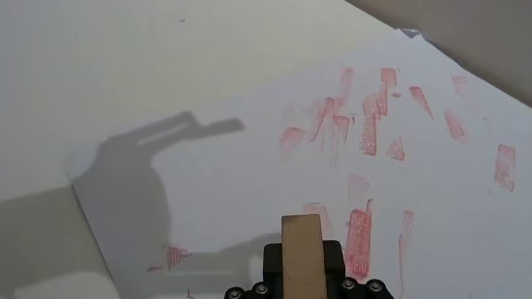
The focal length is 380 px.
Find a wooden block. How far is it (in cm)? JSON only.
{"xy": [303, 240], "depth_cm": 16.0}
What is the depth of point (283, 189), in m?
0.22
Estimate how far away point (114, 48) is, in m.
0.28
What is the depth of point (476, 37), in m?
0.30
